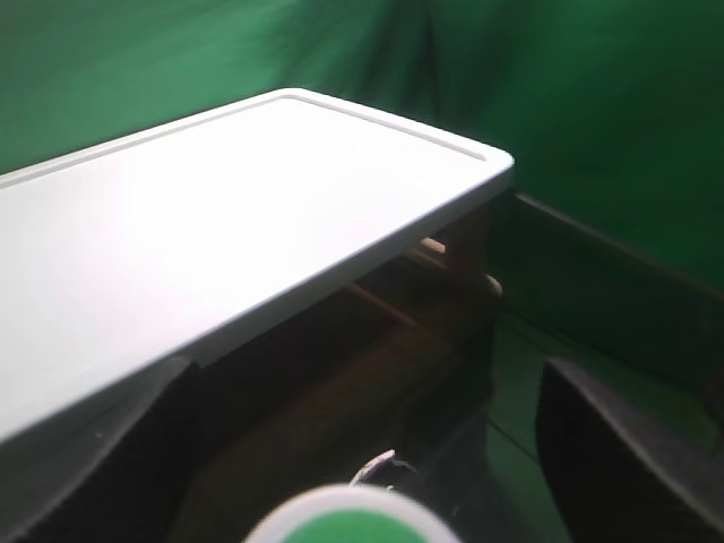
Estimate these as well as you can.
I need to know: is the surface at (654, 86) over 200 mm from the camera?
Yes.
Say whether the surface at (60, 225) sits closer to the lens than the surface at (542, 57) does.
Yes.
Can you tell how far the surface at (470, 45) is from the camera?
509 mm.
Estimate the camera's range to the surface at (665, 115).
446 mm.
Identify whichever of the surface at (178, 252) and the surface at (558, 489) lies farther from the camera.
The surface at (178, 252).
